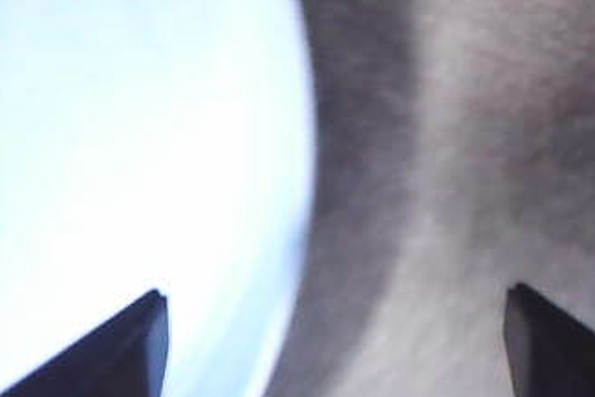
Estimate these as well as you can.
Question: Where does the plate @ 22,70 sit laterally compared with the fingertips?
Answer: left 74 mm

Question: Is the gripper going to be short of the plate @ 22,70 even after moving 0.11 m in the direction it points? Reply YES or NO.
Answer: NO

